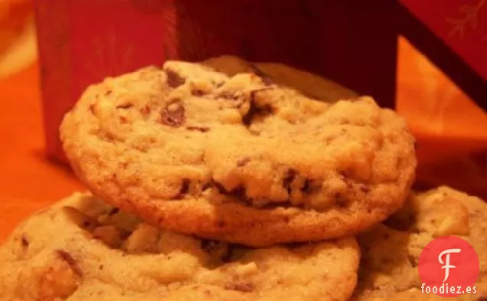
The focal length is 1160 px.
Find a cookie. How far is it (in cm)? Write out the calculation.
Pixel: (238, 156)
Edge pixels: (60, 132), (413, 178)
Size in the image = √((413 − 60)² + (178 − 132)²) = 356 px
True size ≈ 7.4 cm
Distance = focal length × true size / size in the image = 1160 × 7.4 / 356 = 24.1 cm
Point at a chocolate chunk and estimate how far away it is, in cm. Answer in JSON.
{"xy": [255, 109], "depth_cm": 25.7}
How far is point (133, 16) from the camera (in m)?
0.307
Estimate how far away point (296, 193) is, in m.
0.235
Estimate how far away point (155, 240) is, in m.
0.242
